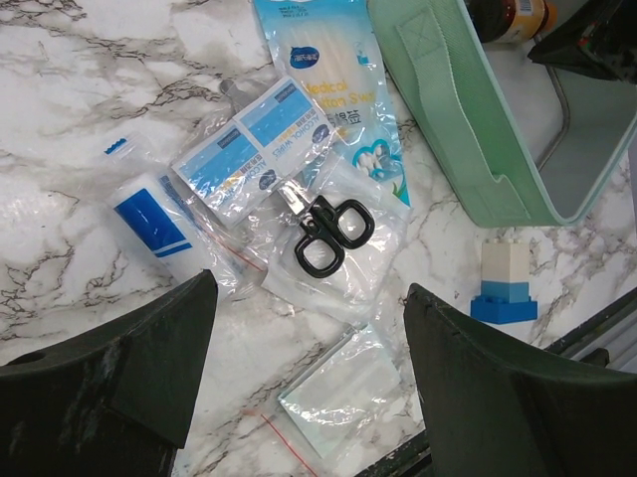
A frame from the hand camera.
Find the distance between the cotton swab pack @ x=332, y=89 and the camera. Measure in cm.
28.2 centimetres
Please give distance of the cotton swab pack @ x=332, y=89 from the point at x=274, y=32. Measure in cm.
5.6 centimetres
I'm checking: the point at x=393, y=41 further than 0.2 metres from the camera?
Yes
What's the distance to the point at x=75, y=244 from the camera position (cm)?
21.3 centimetres
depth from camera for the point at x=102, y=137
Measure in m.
0.219 metres
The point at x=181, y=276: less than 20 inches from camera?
Yes
